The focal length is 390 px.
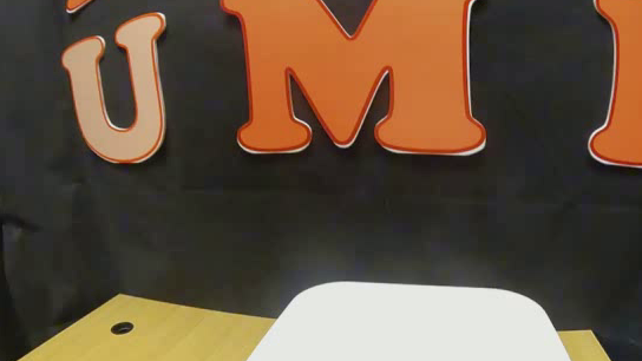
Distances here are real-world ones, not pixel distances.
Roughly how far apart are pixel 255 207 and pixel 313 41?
30.6 cm

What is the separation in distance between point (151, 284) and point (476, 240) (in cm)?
70.9

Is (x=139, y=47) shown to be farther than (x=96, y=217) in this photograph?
No

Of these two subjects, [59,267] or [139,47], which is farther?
[59,267]

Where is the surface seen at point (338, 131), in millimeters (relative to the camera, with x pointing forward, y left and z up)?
(504, -22, 75)

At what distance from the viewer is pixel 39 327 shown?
2.326ft

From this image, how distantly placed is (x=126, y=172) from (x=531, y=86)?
2.298 ft

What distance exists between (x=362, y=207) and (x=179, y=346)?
0.48 metres

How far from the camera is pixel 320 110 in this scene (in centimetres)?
49.8

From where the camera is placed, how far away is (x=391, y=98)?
45.9cm

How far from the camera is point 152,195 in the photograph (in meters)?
0.67

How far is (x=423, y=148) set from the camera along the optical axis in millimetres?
477

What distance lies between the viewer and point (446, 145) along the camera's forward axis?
467 mm

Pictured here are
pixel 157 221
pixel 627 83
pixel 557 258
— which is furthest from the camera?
pixel 157 221

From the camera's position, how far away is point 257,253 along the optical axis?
64.8 cm

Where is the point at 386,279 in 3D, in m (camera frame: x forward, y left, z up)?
(0.589, -0.107, -0.181)

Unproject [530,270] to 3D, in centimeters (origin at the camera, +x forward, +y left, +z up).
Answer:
(51.8, -33.4, -15.4)

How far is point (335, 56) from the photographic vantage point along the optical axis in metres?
0.46

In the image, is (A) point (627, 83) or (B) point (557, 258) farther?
(B) point (557, 258)

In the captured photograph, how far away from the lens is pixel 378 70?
450mm

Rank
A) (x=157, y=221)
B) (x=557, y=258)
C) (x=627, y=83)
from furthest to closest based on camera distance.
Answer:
(x=157, y=221) → (x=557, y=258) → (x=627, y=83)

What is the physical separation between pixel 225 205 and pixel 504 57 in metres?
0.50

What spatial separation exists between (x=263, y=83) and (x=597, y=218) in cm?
53.6
